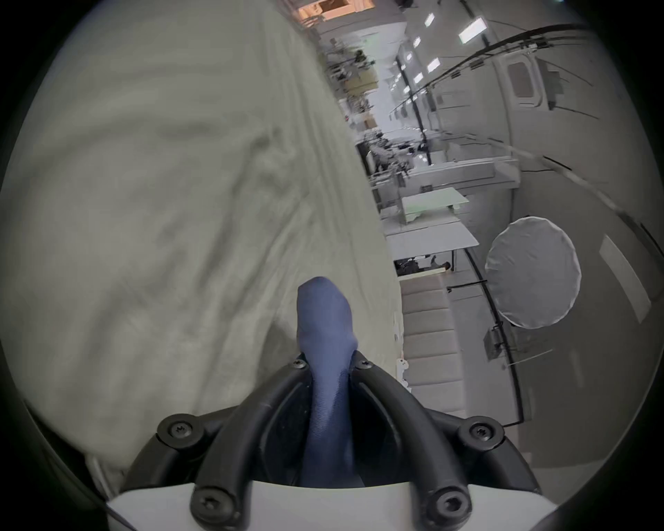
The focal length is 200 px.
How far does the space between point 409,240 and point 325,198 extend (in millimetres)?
3406

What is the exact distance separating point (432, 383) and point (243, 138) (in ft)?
3.854

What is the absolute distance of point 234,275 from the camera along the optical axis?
12.3cm

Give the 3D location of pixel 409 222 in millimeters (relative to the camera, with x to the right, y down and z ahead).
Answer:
(1649, -940, 3951)

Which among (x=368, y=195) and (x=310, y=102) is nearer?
(x=310, y=102)

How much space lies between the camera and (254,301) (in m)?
0.136

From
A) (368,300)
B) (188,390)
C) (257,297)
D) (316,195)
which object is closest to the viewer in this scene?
(188,390)

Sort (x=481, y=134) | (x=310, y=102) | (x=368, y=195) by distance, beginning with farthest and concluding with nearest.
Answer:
(x=481, y=134), (x=368, y=195), (x=310, y=102)

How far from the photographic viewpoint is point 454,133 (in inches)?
226.15

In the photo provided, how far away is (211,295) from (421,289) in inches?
54.95

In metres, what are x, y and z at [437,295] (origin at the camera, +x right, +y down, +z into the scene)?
(0.717, 0.198, 1.206)

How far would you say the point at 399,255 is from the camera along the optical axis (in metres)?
3.078

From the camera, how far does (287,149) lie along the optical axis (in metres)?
0.211

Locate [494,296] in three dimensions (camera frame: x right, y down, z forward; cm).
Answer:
(131.9, 24.6, 124.3)

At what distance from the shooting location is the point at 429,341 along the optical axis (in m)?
1.011

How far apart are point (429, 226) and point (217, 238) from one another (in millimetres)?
4031

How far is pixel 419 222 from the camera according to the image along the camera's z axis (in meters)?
3.837

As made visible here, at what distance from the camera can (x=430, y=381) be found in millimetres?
846

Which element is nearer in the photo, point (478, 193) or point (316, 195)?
point (316, 195)

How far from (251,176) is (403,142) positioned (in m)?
4.313

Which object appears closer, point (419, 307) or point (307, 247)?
point (307, 247)

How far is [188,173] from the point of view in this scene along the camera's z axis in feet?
0.299

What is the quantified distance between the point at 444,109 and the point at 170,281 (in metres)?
9.180
